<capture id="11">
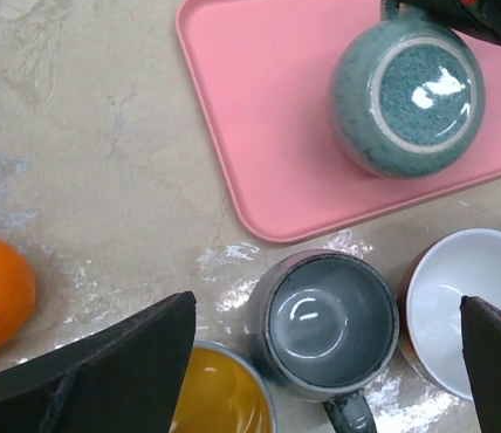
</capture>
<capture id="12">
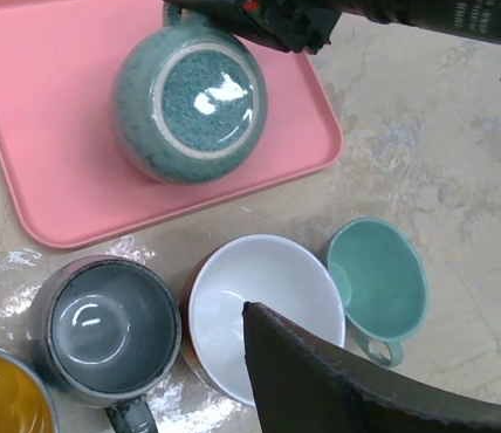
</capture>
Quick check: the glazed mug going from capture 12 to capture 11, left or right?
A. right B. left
A
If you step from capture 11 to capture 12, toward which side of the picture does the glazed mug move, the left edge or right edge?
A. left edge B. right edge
A
